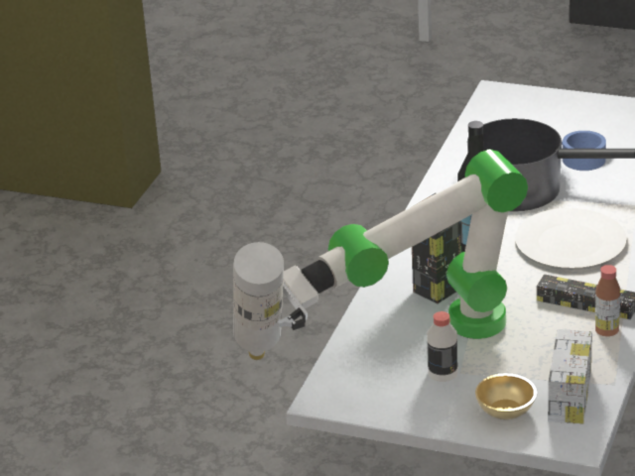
### what is distance of the plate at pixel (571, 237) to the camera
A. 10.45 m B. 4.11 m C. 16.67 m D. 6.55 m
B

### I want to know how far the spot at (155, 319) is from the camera.
A. 5.18 m B. 10.01 m
A

### So how far is the plate at pixel (571, 237) from the bowl at pixel (505, 396)?
A. 0.56 m B. 1.14 m
A

### how far away is the bottle at pixel (257, 297) from the camera in this shot
A. 2.01 m B. 3.53 m
B

### Depth order question: does the spot at (442, 224) come after the spot at (444, 180) going away from the camera?
A. Yes B. No
B

